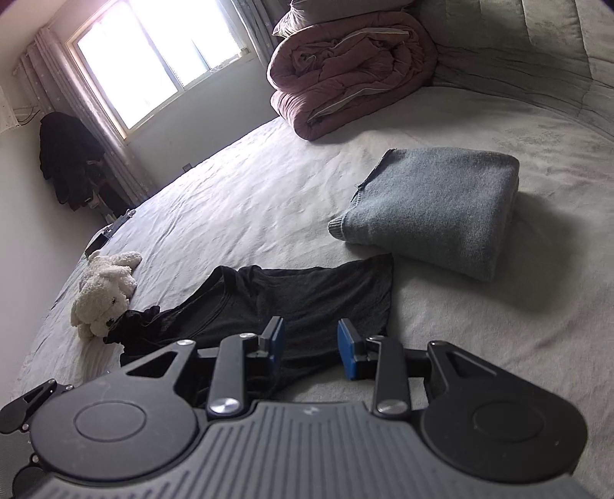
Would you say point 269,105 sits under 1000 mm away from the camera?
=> No.
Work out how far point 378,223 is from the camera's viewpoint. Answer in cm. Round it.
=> 29 cm.
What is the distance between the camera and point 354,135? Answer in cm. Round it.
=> 64 cm.
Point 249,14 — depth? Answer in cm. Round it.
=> 154 cm.
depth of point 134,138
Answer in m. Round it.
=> 2.08 m.
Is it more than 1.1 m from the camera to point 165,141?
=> Yes.
